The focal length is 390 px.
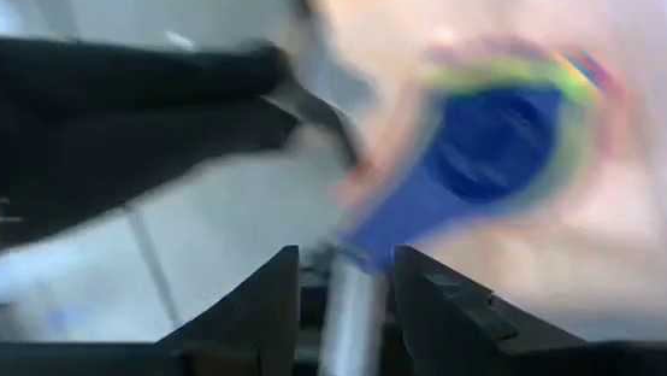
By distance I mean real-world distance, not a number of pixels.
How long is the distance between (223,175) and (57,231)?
97.1 centimetres

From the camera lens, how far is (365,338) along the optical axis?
23.8 cm

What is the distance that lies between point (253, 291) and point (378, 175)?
212mm

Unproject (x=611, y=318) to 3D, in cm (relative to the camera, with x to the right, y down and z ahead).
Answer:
(15.6, 7.4, 22.5)

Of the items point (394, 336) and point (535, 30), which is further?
point (394, 336)

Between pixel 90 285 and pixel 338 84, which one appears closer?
pixel 338 84

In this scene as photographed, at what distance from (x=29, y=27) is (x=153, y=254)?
146.6 centimetres

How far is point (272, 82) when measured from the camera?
109.1cm

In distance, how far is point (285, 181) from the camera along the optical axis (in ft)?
4.691

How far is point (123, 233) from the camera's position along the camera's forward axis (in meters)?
2.132

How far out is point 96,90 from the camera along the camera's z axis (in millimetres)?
668

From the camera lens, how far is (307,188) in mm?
1390

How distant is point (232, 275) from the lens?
172.0cm

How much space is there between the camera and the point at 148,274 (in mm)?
2093

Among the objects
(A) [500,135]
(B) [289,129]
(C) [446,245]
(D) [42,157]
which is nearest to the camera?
(A) [500,135]

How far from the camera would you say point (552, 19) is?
207mm

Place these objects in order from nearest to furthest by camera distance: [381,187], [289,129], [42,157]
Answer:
[381,187] → [42,157] → [289,129]

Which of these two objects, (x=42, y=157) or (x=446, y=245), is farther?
(x=42, y=157)

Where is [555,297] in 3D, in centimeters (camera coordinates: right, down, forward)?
(13.2, 6.5, 23.7)

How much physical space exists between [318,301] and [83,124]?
539 mm

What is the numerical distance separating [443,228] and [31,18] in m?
2.737

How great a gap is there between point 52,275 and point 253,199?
2.291m

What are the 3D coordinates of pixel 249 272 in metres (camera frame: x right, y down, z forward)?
(-0.360, 0.365, 1.658)
